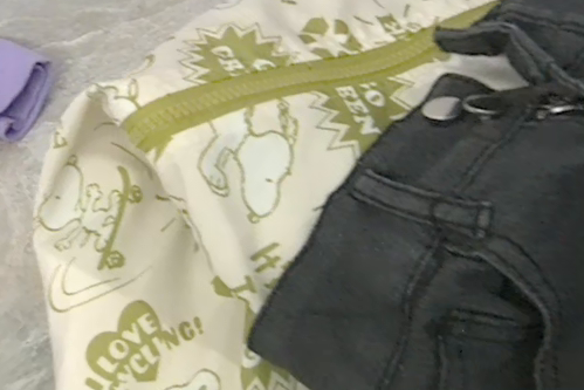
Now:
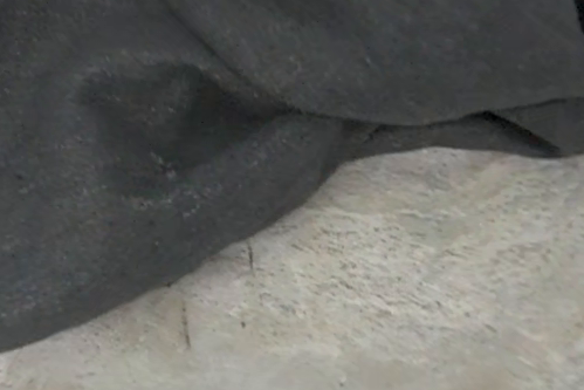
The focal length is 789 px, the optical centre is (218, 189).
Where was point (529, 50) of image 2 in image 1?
out of view
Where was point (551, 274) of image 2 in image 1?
out of view
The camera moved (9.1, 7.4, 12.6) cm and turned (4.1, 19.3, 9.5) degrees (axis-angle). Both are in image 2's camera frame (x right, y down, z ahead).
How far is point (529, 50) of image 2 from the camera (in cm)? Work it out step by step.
Match in image 1: out of view, so can't triangulate
Depth ~ 17.1 cm
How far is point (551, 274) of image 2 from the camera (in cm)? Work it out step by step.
Match in image 1: out of view, so can't triangulate
Depth ~ 21.6 cm
